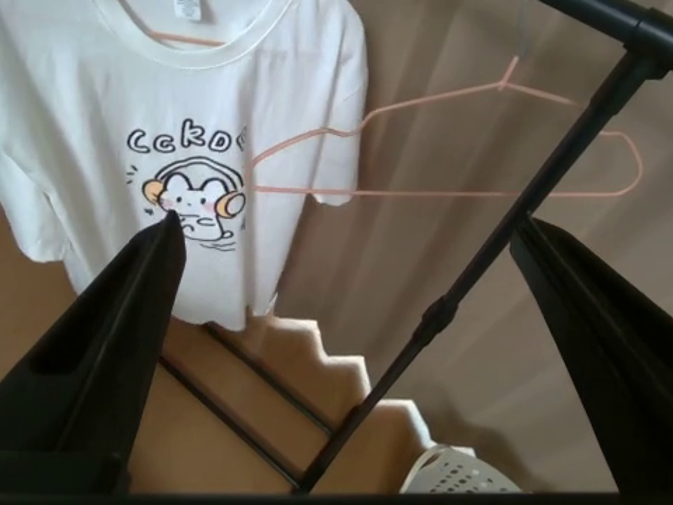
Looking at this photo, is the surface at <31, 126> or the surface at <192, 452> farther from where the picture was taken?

surface at <192, 452>

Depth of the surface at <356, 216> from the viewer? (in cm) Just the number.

100.8

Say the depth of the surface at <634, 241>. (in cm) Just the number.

64.6

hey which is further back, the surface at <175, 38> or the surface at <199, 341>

surface at <199, 341>

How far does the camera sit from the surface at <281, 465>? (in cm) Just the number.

118.0

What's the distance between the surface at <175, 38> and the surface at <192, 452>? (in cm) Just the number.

101.6

